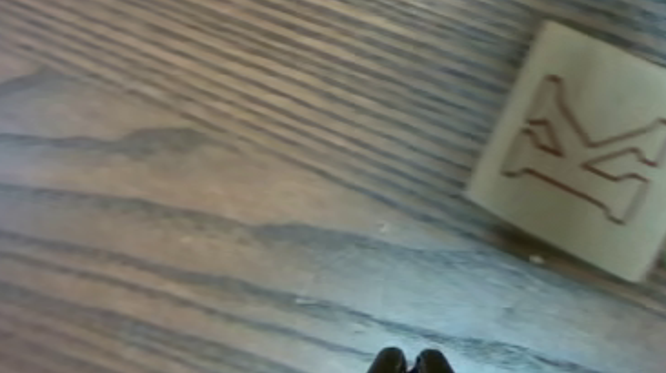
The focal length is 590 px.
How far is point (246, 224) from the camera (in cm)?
14.1
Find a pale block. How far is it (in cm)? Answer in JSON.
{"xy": [614, 130], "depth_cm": 8.4}
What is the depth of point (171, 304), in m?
0.151
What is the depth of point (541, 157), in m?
0.088
